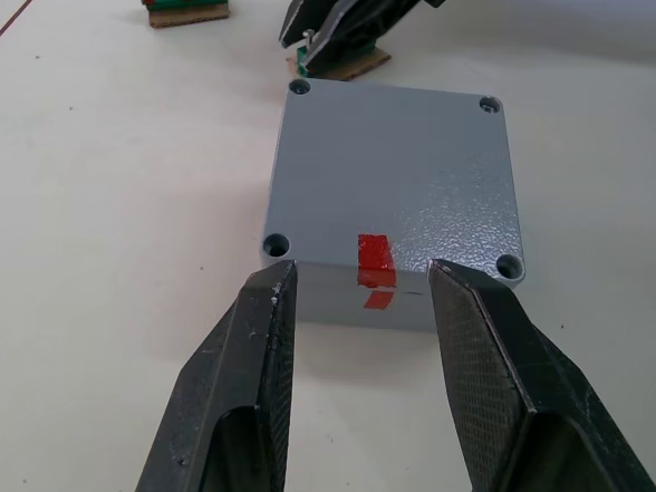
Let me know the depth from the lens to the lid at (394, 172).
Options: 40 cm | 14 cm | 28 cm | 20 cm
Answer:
14 cm
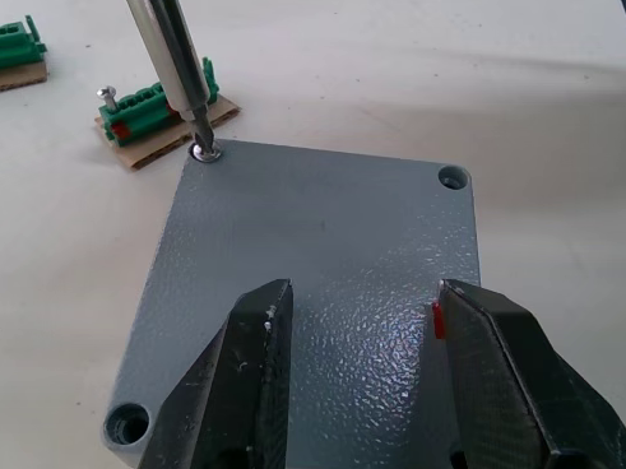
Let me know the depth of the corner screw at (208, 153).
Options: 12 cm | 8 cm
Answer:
12 cm
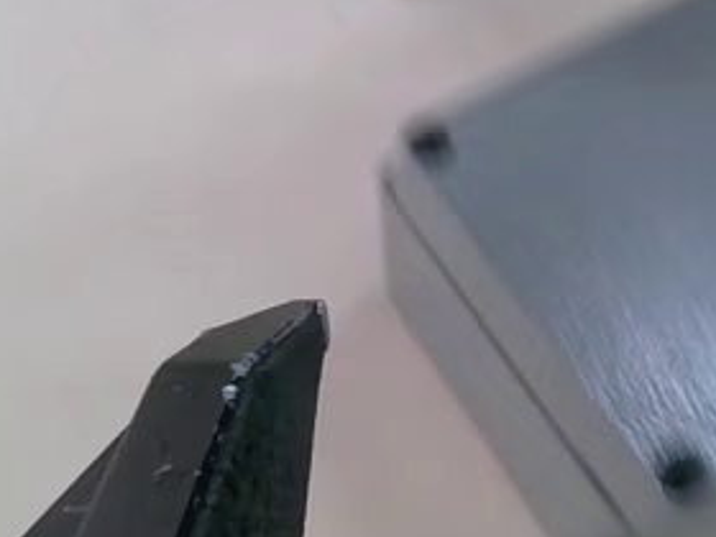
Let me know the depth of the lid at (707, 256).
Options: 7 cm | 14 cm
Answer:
14 cm
